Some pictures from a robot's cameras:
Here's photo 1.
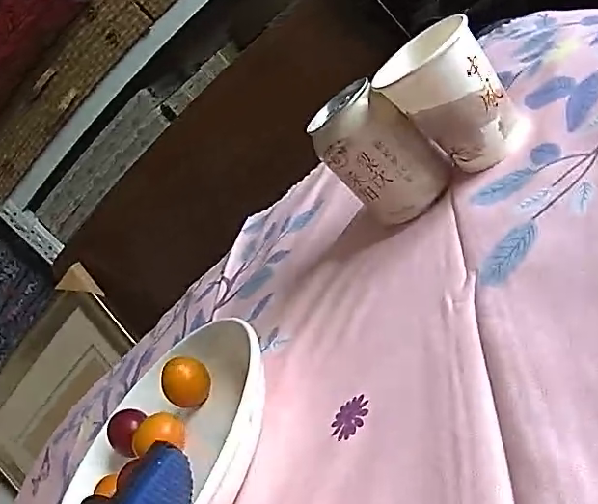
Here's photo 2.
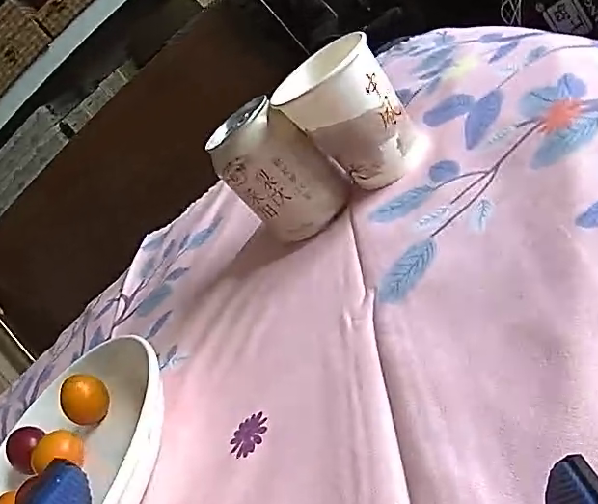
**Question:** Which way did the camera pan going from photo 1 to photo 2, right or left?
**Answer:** Right

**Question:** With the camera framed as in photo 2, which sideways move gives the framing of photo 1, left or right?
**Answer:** Left

